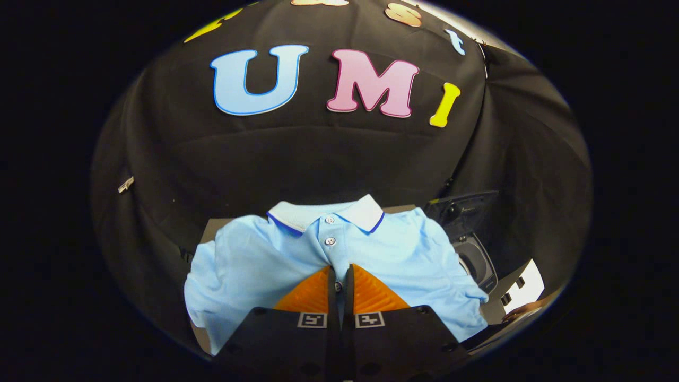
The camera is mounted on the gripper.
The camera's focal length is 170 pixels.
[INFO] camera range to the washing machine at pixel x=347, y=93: Not in view
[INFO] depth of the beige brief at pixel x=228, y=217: Can't see any beige brief
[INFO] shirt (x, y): x=254, y=259
